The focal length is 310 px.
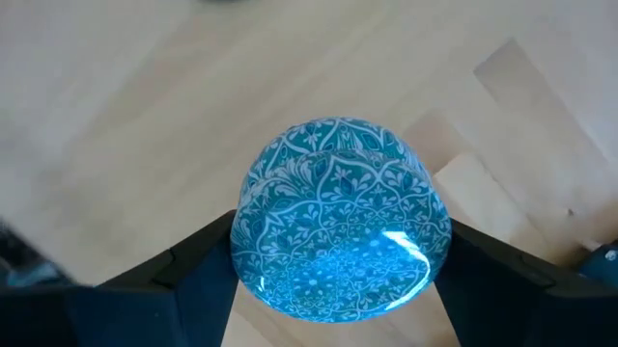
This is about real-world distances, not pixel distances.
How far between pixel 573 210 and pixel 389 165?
0.362m

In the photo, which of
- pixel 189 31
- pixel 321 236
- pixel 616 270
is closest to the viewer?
pixel 321 236

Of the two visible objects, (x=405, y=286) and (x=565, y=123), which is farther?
(x=565, y=123)

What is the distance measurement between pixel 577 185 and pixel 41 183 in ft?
1.495

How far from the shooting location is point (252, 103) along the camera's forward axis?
0.540 feet

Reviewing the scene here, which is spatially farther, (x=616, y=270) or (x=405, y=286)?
(x=616, y=270)

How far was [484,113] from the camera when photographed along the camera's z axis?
1.010 feet

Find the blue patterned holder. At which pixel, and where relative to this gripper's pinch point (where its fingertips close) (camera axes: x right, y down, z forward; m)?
(342,214), offset (-0.002, -0.008, -0.030)

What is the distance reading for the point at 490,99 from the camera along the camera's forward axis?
305 mm

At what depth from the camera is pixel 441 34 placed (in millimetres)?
294

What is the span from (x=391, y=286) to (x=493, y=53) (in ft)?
0.975

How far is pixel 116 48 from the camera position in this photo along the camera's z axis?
15.9 centimetres

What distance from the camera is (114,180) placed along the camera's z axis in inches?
6.81

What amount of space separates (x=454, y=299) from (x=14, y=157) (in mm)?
223

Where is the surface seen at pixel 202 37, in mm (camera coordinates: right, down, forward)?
(-54, -69, 158)

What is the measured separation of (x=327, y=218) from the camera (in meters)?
0.079

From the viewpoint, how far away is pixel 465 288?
0.080 metres

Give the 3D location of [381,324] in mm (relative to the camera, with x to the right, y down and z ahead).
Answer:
(85, 175, 357)
